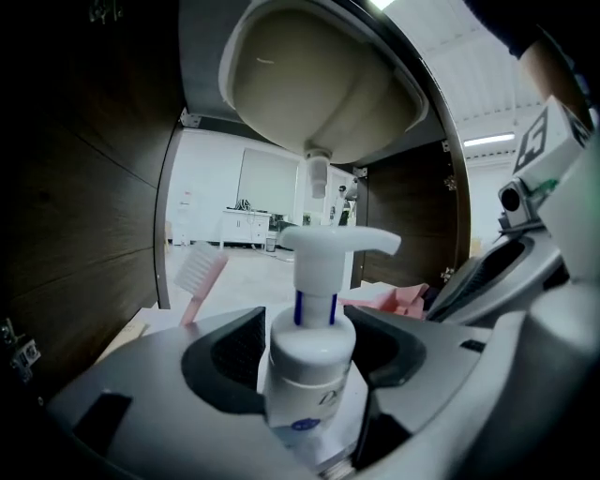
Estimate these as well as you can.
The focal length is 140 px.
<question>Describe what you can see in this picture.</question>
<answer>A gripper holds a white pump bottle beneath a sink basin inside a dark wooden cabinet, with a pink-handled brush and something pink nearby and a bright white room beyond.</answer>
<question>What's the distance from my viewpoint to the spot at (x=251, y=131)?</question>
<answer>0.4 m.</answer>
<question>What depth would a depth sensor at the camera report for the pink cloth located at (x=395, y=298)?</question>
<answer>0.3 m.</answer>
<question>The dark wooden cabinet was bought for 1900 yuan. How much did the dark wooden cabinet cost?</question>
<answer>1900 yuan</answer>
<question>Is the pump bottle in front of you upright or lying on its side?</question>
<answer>The pump bottle is upright.</answer>
